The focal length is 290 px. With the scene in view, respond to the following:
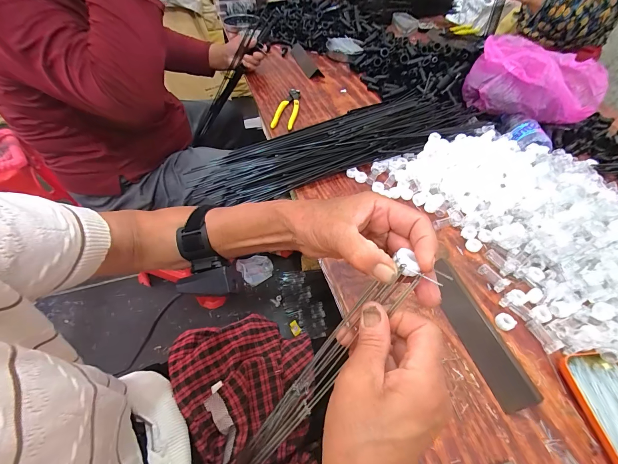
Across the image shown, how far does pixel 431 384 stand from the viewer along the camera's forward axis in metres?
0.178

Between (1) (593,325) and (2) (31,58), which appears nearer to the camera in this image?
(1) (593,325)

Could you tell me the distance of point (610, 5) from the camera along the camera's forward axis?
2.865 feet

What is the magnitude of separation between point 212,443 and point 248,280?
0.825m

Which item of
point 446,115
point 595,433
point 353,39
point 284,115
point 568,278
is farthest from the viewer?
point 353,39

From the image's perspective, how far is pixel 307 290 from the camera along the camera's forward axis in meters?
1.098

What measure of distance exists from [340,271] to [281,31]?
3.007ft

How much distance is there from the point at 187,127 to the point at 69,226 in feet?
2.131

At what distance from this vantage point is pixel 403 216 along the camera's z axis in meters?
0.238

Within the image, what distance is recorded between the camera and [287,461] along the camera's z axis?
1.485 ft

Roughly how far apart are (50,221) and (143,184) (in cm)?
53.9

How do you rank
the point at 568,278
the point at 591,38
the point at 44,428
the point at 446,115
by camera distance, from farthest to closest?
the point at 591,38 > the point at 446,115 > the point at 568,278 > the point at 44,428

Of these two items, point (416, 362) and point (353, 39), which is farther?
point (353, 39)

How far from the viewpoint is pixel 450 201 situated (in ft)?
1.706

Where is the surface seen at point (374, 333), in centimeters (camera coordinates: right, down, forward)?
(4.9, 7.5, 21.6)

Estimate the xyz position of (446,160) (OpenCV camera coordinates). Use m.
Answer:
(0.261, -0.136, 0.554)

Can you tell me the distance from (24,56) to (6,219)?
37.3 centimetres

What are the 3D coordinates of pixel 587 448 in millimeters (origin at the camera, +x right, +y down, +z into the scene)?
(300, 233, 314)

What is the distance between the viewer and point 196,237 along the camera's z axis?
1.039ft

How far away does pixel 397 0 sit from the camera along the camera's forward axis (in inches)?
45.09

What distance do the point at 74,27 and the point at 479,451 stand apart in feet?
2.500

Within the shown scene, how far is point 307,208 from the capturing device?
0.267 meters

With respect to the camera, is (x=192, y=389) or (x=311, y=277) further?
(x=311, y=277)
